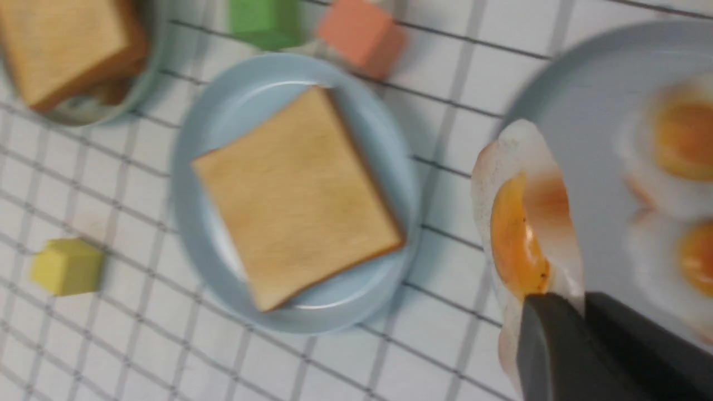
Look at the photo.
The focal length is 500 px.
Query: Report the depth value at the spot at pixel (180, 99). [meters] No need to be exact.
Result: 0.39 m
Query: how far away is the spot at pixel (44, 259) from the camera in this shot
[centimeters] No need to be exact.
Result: 40 cm
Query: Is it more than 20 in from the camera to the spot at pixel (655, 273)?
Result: No
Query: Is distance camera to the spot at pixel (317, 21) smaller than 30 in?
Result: Yes
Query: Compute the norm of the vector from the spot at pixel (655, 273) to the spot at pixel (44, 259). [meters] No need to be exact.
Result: 0.43 m
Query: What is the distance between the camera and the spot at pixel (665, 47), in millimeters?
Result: 262 mm
